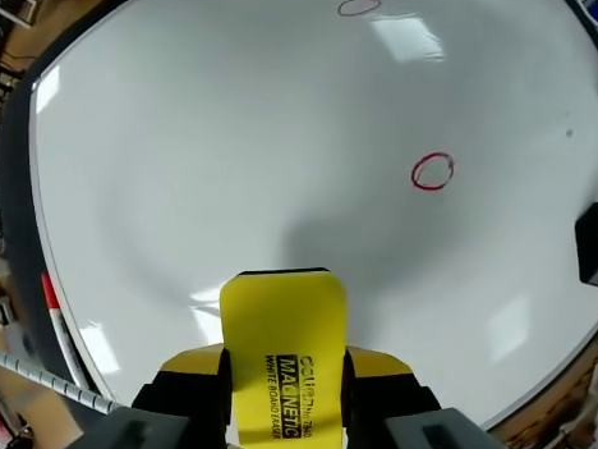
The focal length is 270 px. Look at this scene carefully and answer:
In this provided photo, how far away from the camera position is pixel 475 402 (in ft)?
0.552

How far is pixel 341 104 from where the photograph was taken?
0.175 meters

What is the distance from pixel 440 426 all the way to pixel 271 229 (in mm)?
150

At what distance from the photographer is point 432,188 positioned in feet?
0.564

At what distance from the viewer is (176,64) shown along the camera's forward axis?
0.181m

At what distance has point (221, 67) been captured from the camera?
7.03 inches

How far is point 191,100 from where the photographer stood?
180 mm

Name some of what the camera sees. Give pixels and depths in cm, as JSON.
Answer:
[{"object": "eraser", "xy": [283, 356], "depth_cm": 9.0}]

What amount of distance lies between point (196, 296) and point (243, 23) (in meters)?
0.223

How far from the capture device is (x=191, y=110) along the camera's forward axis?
18.0cm

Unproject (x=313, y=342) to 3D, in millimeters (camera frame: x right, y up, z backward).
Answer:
(6, -43, -91)

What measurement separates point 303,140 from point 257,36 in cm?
10.1

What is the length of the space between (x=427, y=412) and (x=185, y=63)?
256mm

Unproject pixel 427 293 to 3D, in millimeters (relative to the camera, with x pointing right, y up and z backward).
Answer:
(92, -48, -172)

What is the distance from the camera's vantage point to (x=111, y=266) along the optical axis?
0.182m
